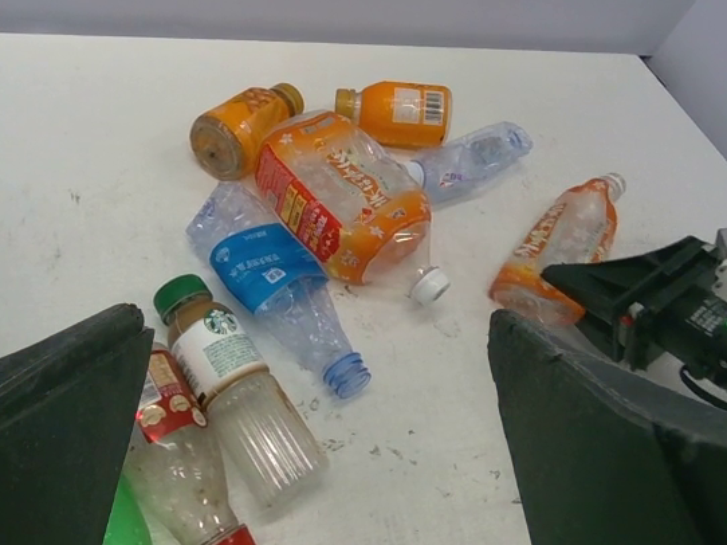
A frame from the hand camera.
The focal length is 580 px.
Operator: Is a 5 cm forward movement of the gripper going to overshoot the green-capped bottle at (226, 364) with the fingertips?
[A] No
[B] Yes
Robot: A
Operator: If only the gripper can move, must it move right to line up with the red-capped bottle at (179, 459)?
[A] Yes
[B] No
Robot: B
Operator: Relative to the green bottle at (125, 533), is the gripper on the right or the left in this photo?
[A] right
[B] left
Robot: A
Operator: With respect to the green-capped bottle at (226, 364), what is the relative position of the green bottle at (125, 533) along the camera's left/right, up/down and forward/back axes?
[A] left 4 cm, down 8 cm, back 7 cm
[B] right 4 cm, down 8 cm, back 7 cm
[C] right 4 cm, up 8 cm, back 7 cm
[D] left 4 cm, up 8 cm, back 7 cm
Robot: A
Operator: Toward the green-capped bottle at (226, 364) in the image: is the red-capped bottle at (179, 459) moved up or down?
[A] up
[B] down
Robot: A
